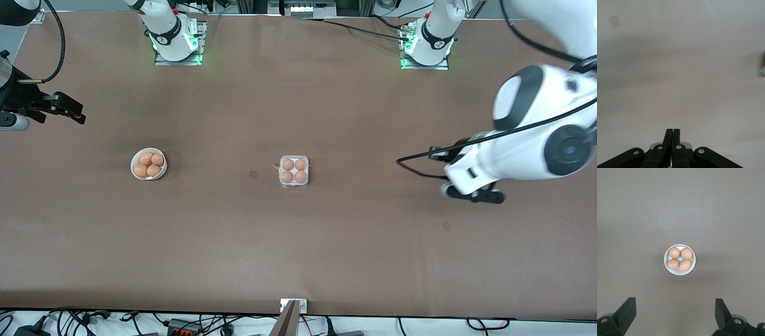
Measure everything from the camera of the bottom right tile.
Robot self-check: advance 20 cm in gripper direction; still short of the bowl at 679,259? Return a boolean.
true

